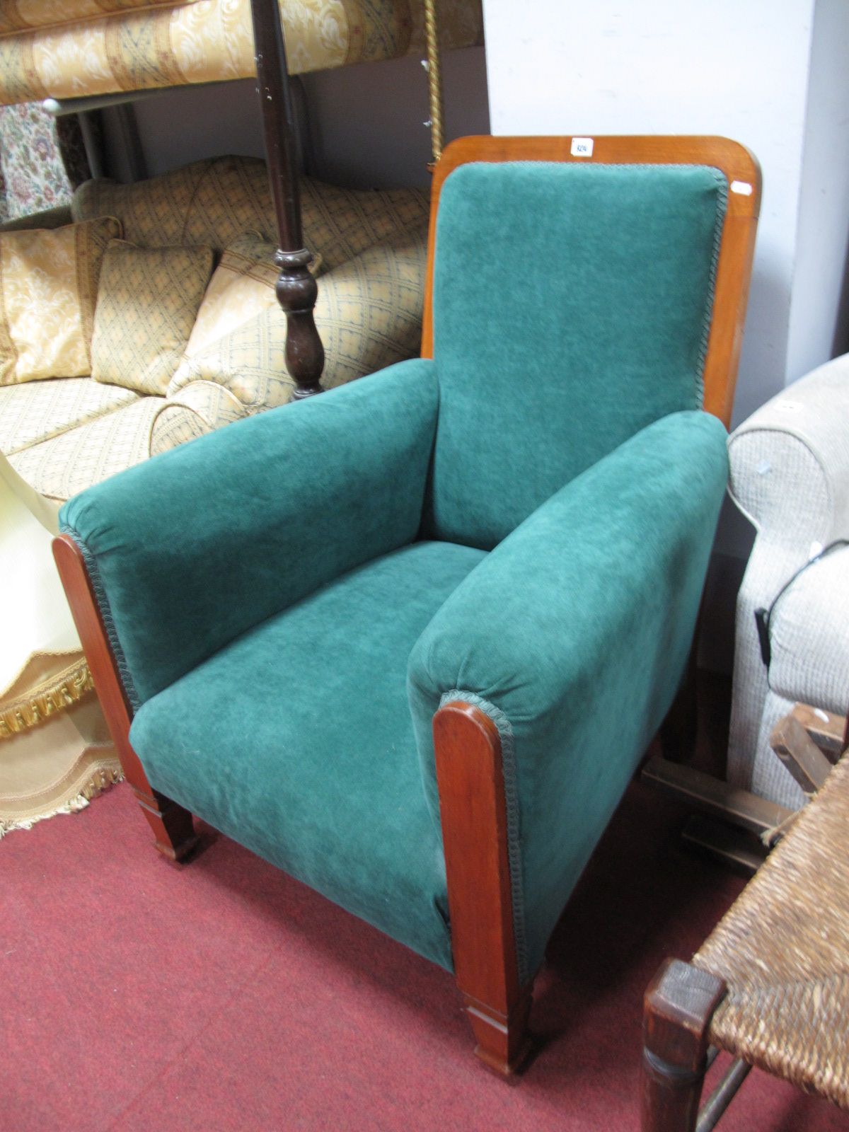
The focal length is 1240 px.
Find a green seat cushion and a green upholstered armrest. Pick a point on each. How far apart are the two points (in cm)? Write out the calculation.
Green seat cushion: pixel (320, 743), depth ≈ 147.0 cm
Green upholstered armrest: pixel (576, 647), depth ≈ 122.1 cm
Offset across the image ≈ 30.1 cm
Depth offset = 147.0 - 122.1 = 24.9 cm
Distance = √(offset across the image² + depth offset²) = √(30.1² + 24.9²) = 39.1 cm
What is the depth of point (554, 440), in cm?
171.3
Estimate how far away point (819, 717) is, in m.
1.504
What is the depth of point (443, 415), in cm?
183.2
